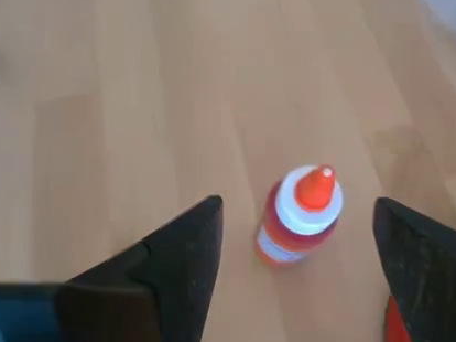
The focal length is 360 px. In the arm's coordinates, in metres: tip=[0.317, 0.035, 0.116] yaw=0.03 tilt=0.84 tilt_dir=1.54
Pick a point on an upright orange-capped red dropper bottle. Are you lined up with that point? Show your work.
Upright orange-capped red dropper bottle: pixel (297, 217)
Spot straight below the gripper: (268, 280)
Gap right in the picture ~ 0.006 m
Gap up in the picture ~ 0.012 m
Picture right, in the arm's axes = (cos(yaw), sin(yaw)) = (cos(0.03), sin(0.03)) = (1.000, 0.030)
Picture up, in the arm's axes = (-sin(yaw), cos(yaw)) = (-0.030, 1.000)
Move = gap right * picture right + gap up * picture up = 0.006 * (1.000, 0.030) + 0.012 * (-0.030, 1.000) = (0.006, 0.012) m
Goal = tip + move = (0.317, 0.035) + (0.006, 0.012) = (0.323, 0.047) m
Distance to move = sqrt(0.006**2 + 0.012**2) = 0.013 m
Lined up (within 0.02 m)? 0.013 < 0.02, so yes
